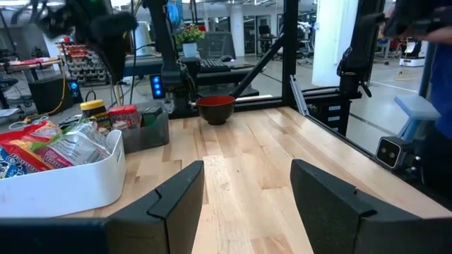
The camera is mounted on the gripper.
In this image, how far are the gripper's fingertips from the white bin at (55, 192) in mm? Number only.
348
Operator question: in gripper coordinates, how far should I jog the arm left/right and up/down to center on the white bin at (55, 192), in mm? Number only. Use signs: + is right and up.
(-261, -144)
